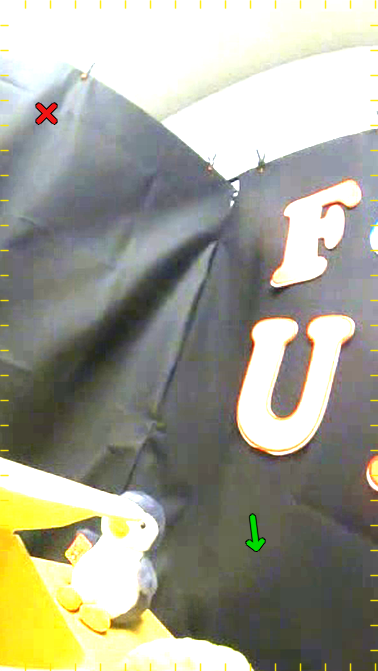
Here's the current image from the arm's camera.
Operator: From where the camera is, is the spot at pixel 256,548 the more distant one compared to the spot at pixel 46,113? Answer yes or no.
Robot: No.
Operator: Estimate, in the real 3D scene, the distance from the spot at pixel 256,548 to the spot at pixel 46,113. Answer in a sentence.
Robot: From the spot at pixel 256,548 to the spot at pixel 46,113 it is 125.4 cm.
